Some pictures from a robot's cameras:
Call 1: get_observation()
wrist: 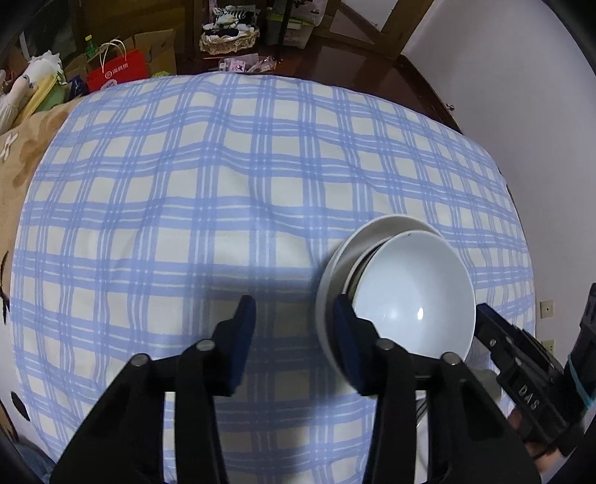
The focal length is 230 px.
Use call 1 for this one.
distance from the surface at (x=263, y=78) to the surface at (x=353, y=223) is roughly 0.228 m
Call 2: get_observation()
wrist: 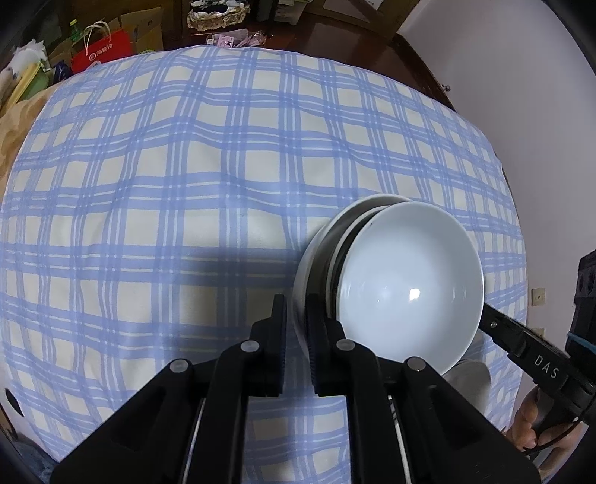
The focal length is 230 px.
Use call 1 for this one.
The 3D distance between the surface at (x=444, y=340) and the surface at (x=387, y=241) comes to 0.095 m.
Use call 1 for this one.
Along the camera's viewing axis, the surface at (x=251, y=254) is 0.178 m out.
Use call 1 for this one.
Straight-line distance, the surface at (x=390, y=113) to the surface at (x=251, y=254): 0.279 m.
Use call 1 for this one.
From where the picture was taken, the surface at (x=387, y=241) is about 0.132 m away.
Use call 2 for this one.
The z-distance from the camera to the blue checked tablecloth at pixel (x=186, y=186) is 0.159 m.
